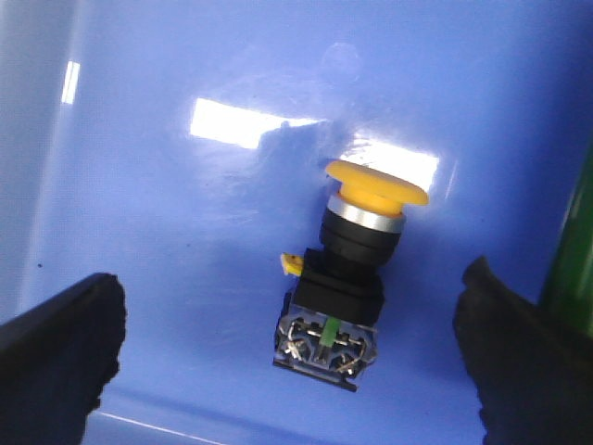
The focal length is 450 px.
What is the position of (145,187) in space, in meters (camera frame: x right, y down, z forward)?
(-0.062, -0.006, 0.188)

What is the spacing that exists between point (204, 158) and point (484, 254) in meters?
0.12

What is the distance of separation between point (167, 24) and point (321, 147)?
3.05 inches

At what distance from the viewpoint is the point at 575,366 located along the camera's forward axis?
2.63 inches

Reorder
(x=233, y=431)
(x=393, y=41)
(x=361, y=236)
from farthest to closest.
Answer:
1. (x=233, y=431)
2. (x=393, y=41)
3. (x=361, y=236)

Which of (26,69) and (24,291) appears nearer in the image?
(26,69)

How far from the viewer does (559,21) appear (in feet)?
0.57

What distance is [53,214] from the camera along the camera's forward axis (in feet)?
0.62

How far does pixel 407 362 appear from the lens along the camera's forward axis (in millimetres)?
192

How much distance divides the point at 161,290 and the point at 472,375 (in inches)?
5.28

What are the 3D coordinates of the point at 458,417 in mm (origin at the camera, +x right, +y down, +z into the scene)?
(68, 91, 194)

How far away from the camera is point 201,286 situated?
0.19 meters

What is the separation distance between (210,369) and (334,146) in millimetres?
108

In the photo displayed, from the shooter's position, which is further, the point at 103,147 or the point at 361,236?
the point at 103,147

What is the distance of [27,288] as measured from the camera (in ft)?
0.63

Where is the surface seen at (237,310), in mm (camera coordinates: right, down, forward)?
(-25, 46, 192)

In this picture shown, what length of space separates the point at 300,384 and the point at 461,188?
106 mm

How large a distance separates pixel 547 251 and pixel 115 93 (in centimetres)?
18.4

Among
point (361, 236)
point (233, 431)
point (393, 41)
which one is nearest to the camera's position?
point (361, 236)

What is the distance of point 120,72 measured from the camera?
183 mm

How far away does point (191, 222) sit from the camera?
189 mm

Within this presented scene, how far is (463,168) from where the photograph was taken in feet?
0.59

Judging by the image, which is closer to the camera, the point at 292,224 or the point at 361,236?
the point at 361,236
